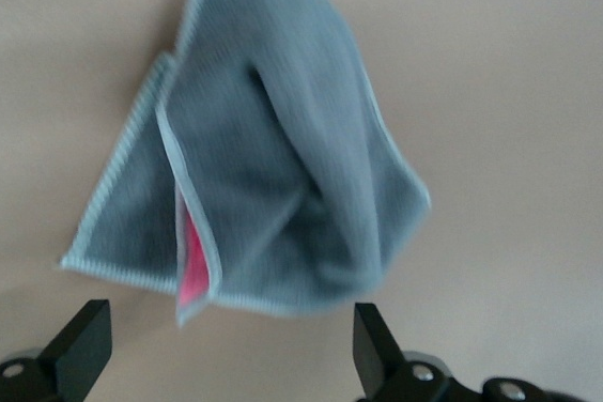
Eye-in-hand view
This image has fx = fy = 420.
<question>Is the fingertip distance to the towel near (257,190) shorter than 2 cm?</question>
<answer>no</answer>
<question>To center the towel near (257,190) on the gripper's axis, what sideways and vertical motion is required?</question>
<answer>right by 0.8 cm, up by 4.3 cm</answer>
